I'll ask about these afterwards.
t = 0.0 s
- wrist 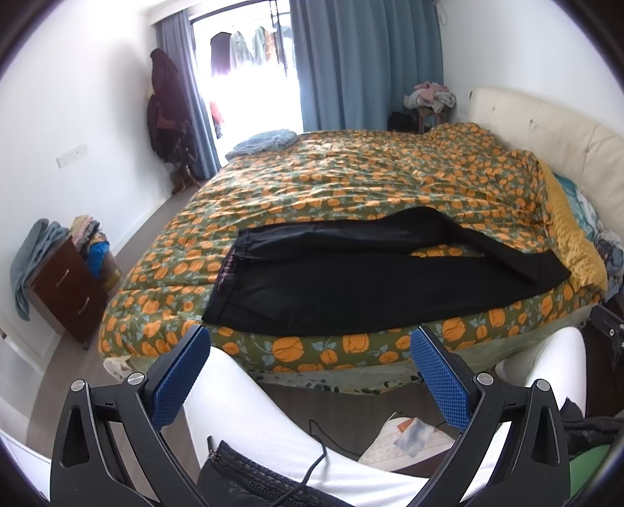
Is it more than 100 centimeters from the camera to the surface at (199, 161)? Yep.
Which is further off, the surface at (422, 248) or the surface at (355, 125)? Between the surface at (422, 248) and the surface at (355, 125), the one lying at greater depth is the surface at (355, 125).
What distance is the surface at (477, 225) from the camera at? The picture puts the surface at (477, 225) at a depth of 63.3 centimeters.
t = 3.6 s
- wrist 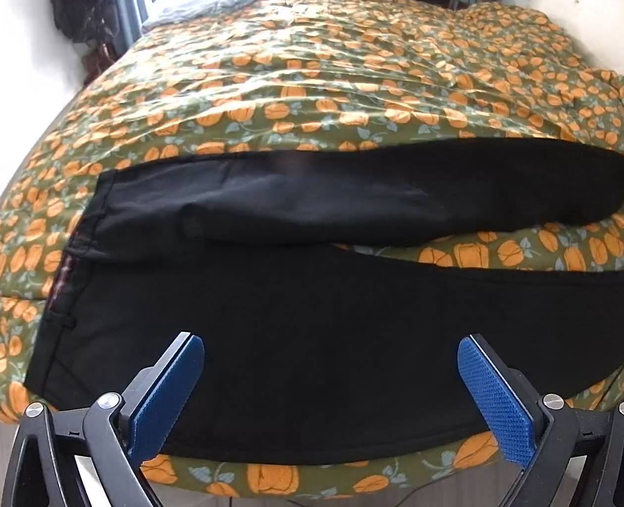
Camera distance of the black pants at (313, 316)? Relative to the camera, the black pants at (313, 316) sit at a depth of 28.5 centimeters.
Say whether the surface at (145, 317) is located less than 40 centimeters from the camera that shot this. Yep.
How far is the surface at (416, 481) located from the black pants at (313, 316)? The real-world distance between the surface at (416, 481) and the black pants at (313, 316) is approximately 19.3 centimeters.
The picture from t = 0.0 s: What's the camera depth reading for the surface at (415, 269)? The depth of the surface at (415, 269) is 50.3 centimeters.
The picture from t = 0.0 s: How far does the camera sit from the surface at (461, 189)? The camera sees the surface at (461, 189) at a depth of 81.4 centimeters.
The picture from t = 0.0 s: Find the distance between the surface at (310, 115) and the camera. The surface at (310, 115) lies at roughly 233.0 centimeters from the camera.
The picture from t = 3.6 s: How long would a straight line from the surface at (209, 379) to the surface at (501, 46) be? From the surface at (209, 379) to the surface at (501, 46) it is 123.5 centimeters.
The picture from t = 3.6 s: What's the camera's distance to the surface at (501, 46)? The camera depth at the surface at (501, 46) is 74.4 centimeters.
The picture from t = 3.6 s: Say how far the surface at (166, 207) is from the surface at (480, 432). The estimated distance from the surface at (480, 432) to the surface at (166, 207) is 39.6 centimeters.
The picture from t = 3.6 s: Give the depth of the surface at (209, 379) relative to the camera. The distance between the lens and the surface at (209, 379) is 24.9 centimeters.
